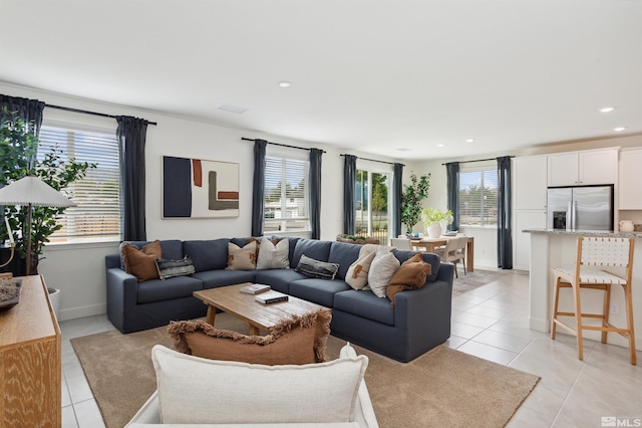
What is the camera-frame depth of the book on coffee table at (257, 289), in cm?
341.3
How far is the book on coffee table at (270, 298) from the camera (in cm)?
311.4
